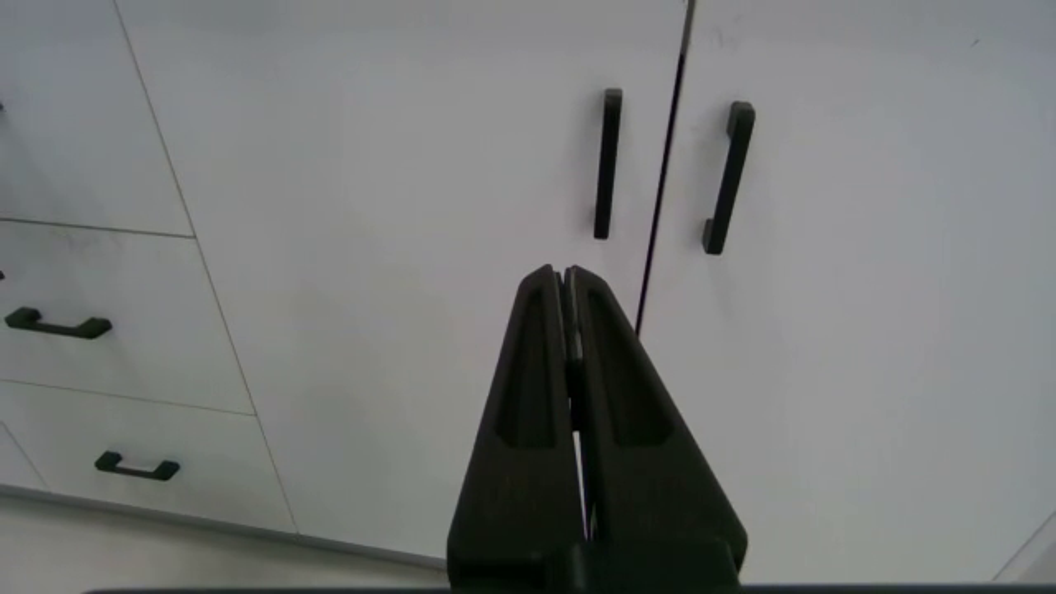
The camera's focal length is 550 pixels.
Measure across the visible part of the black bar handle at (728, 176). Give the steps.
True size ≈ 11.3 cm
Edges: (712, 252), (745, 102)
Size in the image = √((745 − 712)² + (252 − 102)²) = 154 px
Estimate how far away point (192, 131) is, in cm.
42.9
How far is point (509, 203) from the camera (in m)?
0.435
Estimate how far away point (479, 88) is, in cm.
38.8
